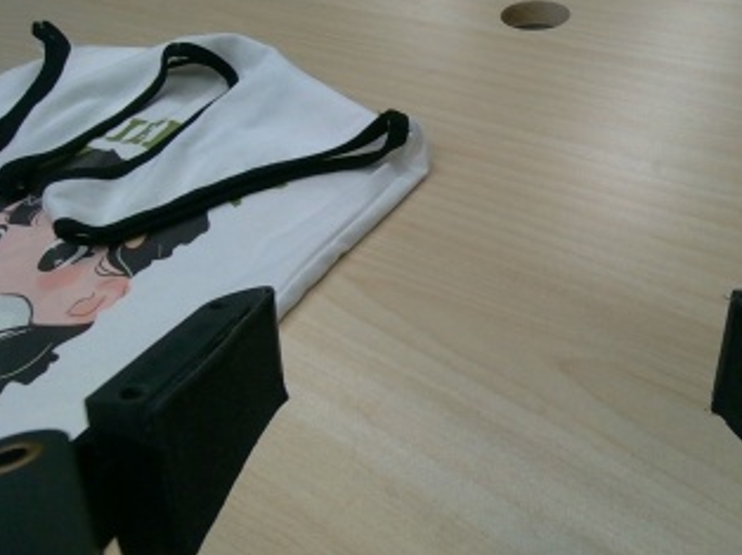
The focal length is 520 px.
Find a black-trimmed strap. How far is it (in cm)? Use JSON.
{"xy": [346, 157], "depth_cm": 26.6}
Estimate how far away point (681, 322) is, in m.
0.195
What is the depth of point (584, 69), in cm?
31.7
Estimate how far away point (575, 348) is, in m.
0.191
